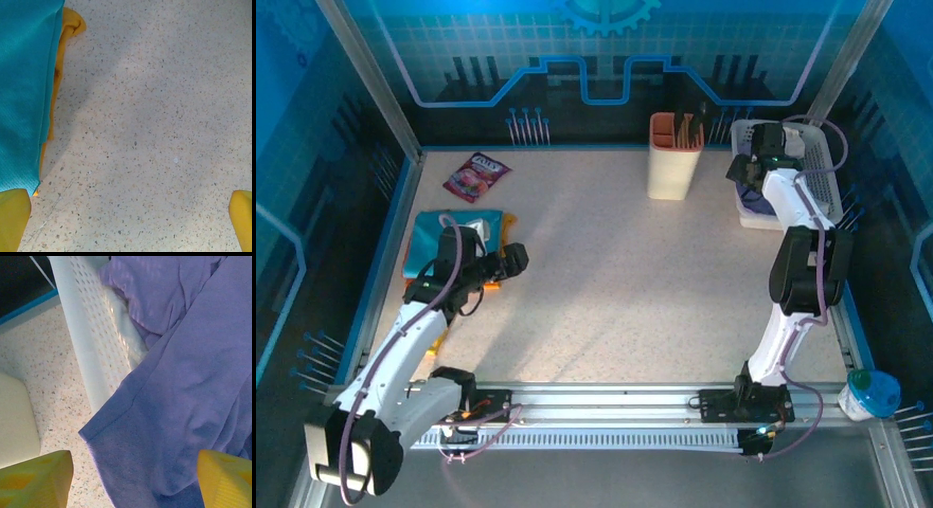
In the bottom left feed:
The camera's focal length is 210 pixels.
Find the left/right offset of the basket at pixel column 80, row 345 relative to the tips of the gripper.
[A] 3.8 cm right [B] 3.8 cm left
Answer:
B
What distance along the pointing axis separates the jaws from the basket at pixel column 80, row 345?
[A] 3.3 cm [B] 5.1 cm [C] 2.1 cm [D] 7.8 cm
Answer:
D
how far ahead of the gripper tips is the lavender t-shirt at pixel column 199, row 376 along its axis
[A] 14.8 cm [B] 6.0 cm [C] 3.9 cm [D] 9.5 cm
Answer:
D
In order to align with the lavender t-shirt at pixel column 199, row 376, should the arm translate left or right?
[A] left [B] right
Answer:
B
